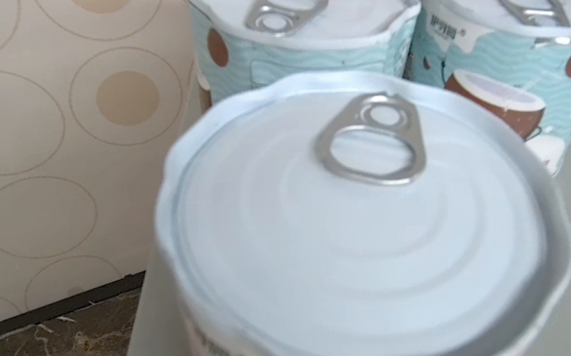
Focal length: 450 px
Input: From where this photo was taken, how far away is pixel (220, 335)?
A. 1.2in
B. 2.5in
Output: B.
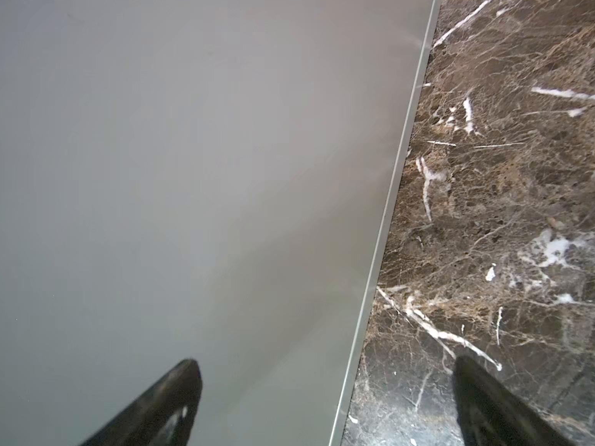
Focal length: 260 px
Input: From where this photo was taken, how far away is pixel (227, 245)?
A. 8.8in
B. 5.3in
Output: B.
